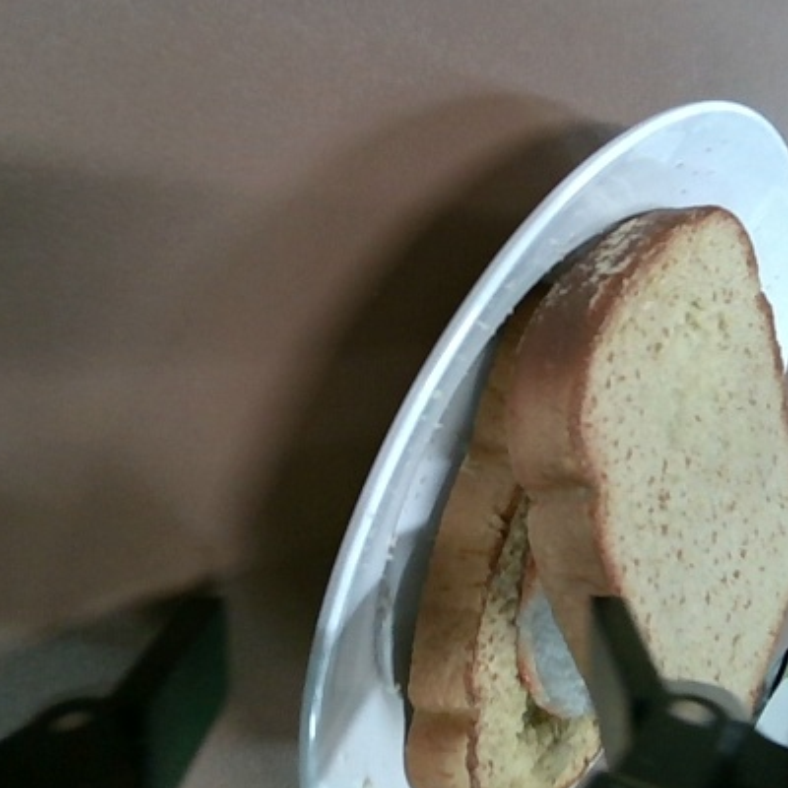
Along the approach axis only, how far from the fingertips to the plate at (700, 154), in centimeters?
Approximately 2.8cm.
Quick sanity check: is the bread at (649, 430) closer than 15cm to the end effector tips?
Yes.
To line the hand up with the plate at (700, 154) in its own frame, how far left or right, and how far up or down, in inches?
2.7in right, then 4.1in up.
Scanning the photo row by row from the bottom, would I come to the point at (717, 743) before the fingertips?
Yes.
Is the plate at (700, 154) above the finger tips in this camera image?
Yes.
